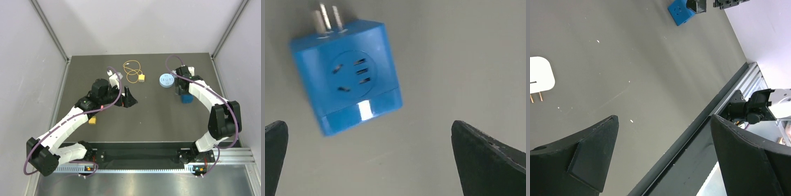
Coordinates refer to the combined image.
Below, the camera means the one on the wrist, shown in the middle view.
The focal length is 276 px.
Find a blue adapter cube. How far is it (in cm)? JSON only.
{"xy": [351, 76], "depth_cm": 17.1}
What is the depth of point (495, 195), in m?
0.10
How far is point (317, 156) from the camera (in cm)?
24.5
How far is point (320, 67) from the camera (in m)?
0.16
